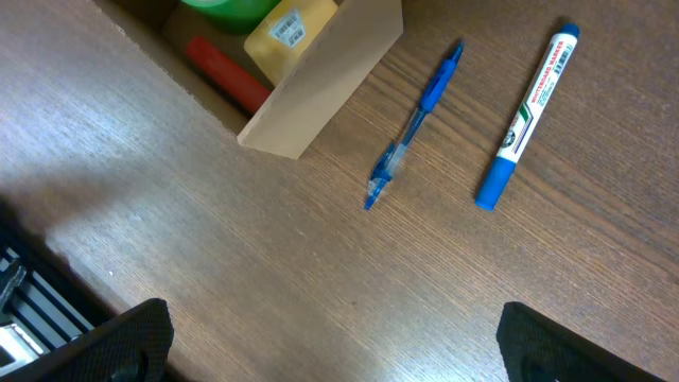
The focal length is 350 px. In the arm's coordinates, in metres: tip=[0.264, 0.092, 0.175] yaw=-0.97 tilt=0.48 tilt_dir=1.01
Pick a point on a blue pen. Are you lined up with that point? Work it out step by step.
Blue pen: pixel (385, 169)
Spot straight below the gripper: (385, 235)
Error right in the image ≈ 0.001 m
Error up in the image ≈ 0.053 m
Image right, in the arm's axes = (cos(yaw), sin(yaw)) = (cos(-0.97), sin(-0.97)) = (0.565, -0.825)
Image up, in the arm's axes = (-sin(yaw), cos(yaw)) = (0.825, 0.565)
Move = error right × image right + error up × image up = 0.001 × (0.565, -0.825) + 0.053 × (0.825, 0.565) = (0.044, 0.029) m
Target = tip + move = (0.264, 0.092) + (0.044, 0.029) = (0.308, 0.121) m
Distance to move = √(0.044² + 0.029²) = 0.053 m
Lined up (within 0.02 m)? 0.053 ≥ 0.02, so no
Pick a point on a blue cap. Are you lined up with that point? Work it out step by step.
Blue cap: pixel (503, 166)
Spot straight below the gripper: (385, 235)
Error right in the image ≈ 0.086 m
Error up in the image ≈ 0.054 m
Image right, in the arm's axes = (cos(yaw), sin(yaw)) = (cos(-0.97), sin(-0.97)) = (0.565, -0.825)
Image up, in the arm's axes = (-sin(yaw), cos(yaw)) = (0.825, 0.565)
Move = error right × image right + error up × image up = 0.086 × (0.565, -0.825) + 0.054 × (0.825, 0.565) = (0.093, -0.040) m
Target = tip + move = (0.264, 0.092) + (0.093, -0.040) = (0.357, 0.052) m
Distance to move = √(0.093² + (-0.040)²) = 0.101 m
Lined up (within 0.02 m)? 0.101 ≥ 0.02, so no
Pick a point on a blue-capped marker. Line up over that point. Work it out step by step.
Blue-capped marker: pixel (564, 40)
Spot straight below the gripper: (385, 235)
Error right in the image ≈ 0.124 m
Error up in the image ≈ 0.139 m
Image right, in the arm's axes = (cos(yaw), sin(yaw)) = (cos(-0.97), sin(-0.97)) = (0.565, -0.825)
Image up, in the arm's axes = (-sin(yaw), cos(yaw)) = (0.825, 0.565)
Move = error right × image right + error up × image up = 0.124 × (0.565, -0.825) + 0.139 × (0.825, 0.565) = (0.185, -0.024) m
Target = tip + move = (0.264, 0.092) + (0.185, -0.024) = (0.449, 0.068) m
Distance to move = √(0.185² + (-0.024)²) = 0.187 m
Lined up before moving (within 0.02 m)? 0.187 ≥ 0.02, so no
